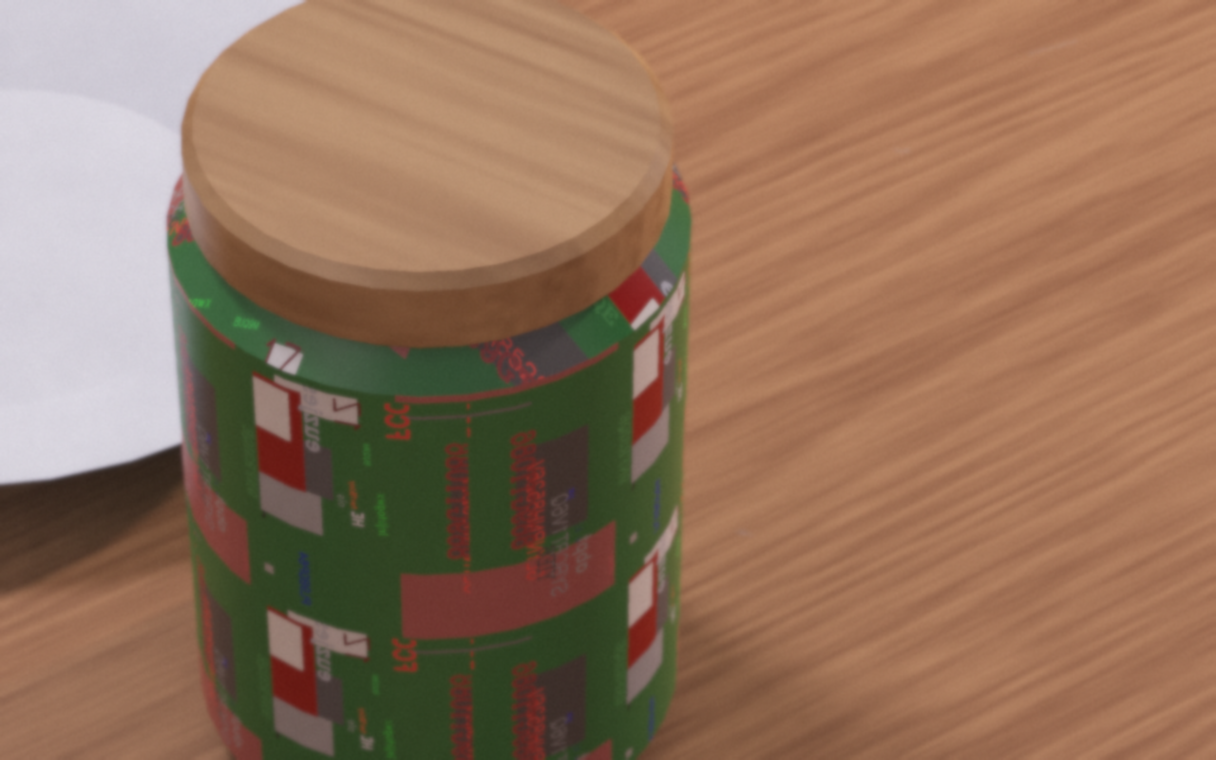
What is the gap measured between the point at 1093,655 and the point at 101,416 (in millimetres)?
183

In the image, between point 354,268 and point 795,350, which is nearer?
point 354,268

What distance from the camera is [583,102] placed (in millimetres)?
638

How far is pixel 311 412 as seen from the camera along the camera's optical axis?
0.625 metres

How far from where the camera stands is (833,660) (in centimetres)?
72.3

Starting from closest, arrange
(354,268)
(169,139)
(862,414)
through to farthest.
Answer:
1. (354,268)
2. (862,414)
3. (169,139)

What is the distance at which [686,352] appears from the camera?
0.660m

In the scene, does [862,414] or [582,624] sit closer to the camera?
[582,624]

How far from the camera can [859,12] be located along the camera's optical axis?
86.0 cm

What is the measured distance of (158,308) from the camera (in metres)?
0.784

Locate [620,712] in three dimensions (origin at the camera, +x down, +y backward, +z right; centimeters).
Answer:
(5.5, -68.5, 0.2)

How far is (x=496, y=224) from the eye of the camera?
2.023 feet

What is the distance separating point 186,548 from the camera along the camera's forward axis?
742 millimetres

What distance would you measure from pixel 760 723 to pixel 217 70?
0.154 metres

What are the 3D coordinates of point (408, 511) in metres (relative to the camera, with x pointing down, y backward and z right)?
(0.020, -0.634, -0.030)

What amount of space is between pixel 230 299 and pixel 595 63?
6.8cm

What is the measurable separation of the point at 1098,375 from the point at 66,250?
19.7cm
